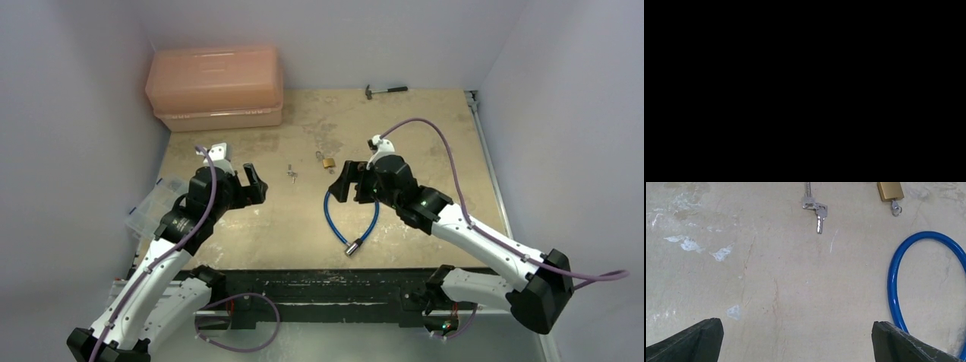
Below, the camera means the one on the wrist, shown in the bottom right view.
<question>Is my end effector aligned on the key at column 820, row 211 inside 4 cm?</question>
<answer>no</answer>
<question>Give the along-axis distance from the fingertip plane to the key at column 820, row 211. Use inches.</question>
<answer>9.2 in</answer>
